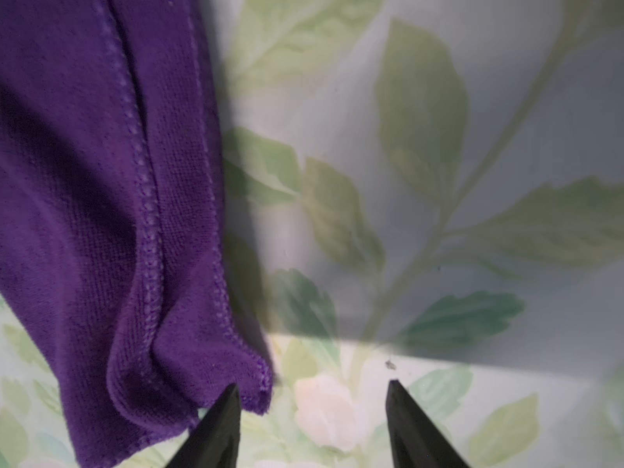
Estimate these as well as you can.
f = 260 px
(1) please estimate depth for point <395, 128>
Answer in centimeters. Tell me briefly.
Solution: It's roughly 8.6 cm from the lens.
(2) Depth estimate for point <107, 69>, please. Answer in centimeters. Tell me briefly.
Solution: The depth is 8.6 cm.
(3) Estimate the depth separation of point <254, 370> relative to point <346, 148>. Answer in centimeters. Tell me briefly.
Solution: Roughly 2.7 cm farther from the camera.
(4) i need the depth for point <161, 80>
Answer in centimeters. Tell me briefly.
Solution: Close to 8.7 cm.
